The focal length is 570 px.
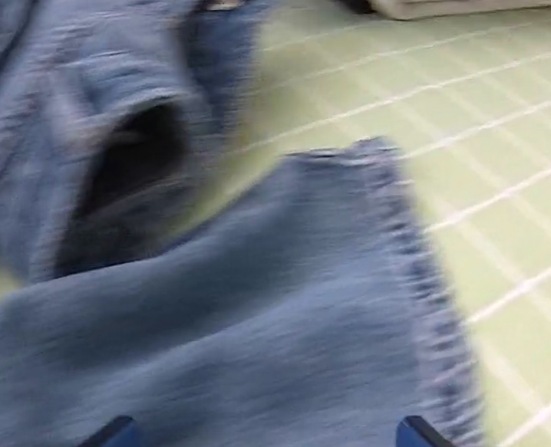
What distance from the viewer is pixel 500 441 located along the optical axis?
17.5cm

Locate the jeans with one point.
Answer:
(185, 336)

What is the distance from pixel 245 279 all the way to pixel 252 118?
0.433 feet

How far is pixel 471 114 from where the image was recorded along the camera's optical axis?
12.47 inches

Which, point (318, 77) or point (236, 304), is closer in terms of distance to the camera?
point (236, 304)

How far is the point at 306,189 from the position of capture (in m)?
0.234

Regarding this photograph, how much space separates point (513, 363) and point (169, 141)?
148 mm

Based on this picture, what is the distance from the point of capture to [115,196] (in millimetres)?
192

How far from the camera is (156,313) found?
0.193m

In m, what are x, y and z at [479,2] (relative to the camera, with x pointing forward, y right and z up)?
(0.418, 0.162, 0.181)

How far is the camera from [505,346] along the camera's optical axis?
204 millimetres

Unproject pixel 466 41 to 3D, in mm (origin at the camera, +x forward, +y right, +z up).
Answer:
(387, 137, 134)

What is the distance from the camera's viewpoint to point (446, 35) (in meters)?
0.393

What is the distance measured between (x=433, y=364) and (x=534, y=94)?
229mm

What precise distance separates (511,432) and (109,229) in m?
0.164

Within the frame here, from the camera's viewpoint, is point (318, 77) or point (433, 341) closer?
point (433, 341)

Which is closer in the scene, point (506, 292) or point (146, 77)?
point (146, 77)

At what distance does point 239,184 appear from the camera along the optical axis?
275 mm
